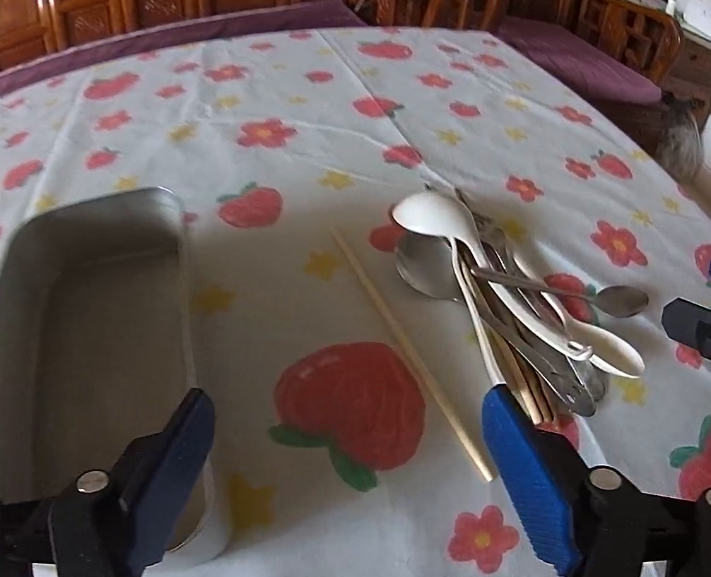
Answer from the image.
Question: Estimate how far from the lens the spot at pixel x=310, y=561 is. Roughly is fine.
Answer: Roughly 0.17 metres

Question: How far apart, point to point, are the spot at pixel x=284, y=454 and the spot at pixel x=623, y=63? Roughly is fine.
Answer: Roughly 1.49 metres

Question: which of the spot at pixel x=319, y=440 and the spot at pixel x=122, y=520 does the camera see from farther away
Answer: The spot at pixel x=319, y=440

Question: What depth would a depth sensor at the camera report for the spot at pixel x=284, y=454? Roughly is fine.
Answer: Roughly 0.20 metres

